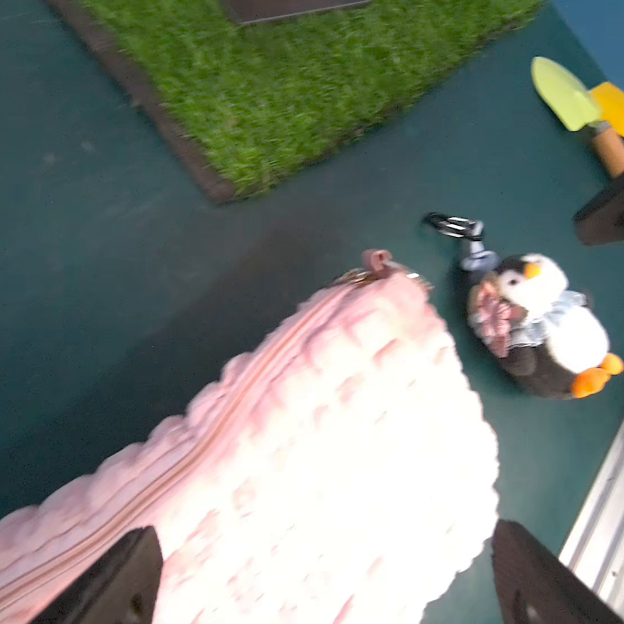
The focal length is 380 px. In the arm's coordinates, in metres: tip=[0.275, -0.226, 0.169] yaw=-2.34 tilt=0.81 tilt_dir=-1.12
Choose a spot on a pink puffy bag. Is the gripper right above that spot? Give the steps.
Pink puffy bag: at (316, 497)
Where the gripper would land: (268, 485)
Error right in the picture ~ 0.023 m
Error up in the picture ~ -0.006 m
Picture right, in the arm's axes = (cos(yaw), sin(yaw)) = (cos(-2.34), sin(-2.34)) = (-0.696, -0.718)
Picture up, in the arm's axes = (-sin(yaw), cos(yaw)) = (0.718, -0.696)
Move = error right * picture right + error up * picture up = 0.023 * (-0.696, -0.718) + (-0.006) * (0.718, -0.696) = (-0.020, -0.012) m
Target = tip + move = (0.275, -0.226) + (-0.020, -0.012) = (0.255, -0.238) m
Distance to move = sqrt((-0.020)**2 + (-0.012)**2) = 0.023 m
Lined up (within 0.02 m)? 0.023 >= 0.02, so no
